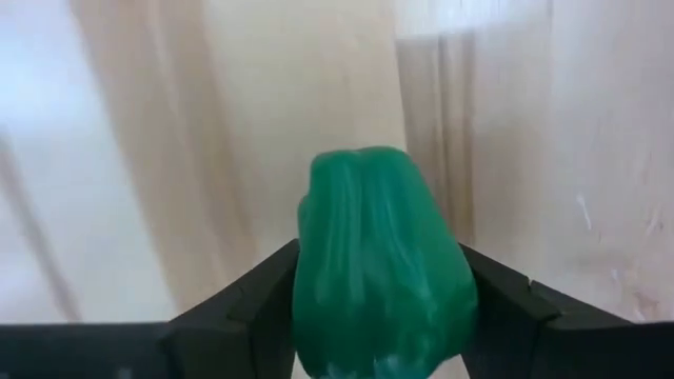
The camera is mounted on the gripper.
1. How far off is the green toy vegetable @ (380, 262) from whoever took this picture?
It's 72 mm away.
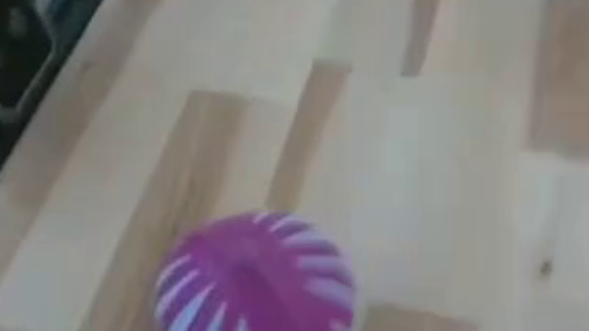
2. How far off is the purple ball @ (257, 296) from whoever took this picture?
It's 173 mm away.
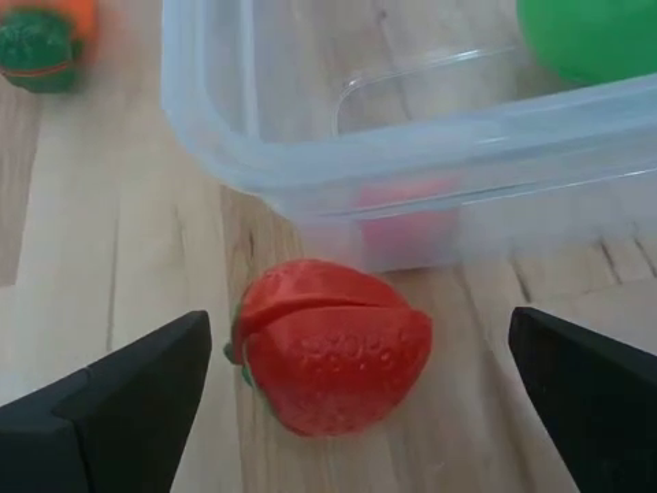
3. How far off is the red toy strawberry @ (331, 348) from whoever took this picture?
It's 99 mm away.
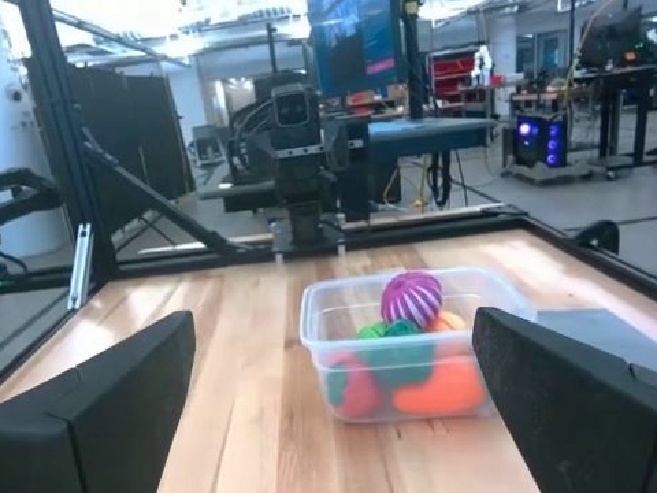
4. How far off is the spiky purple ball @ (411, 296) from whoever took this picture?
It's 376 mm away.
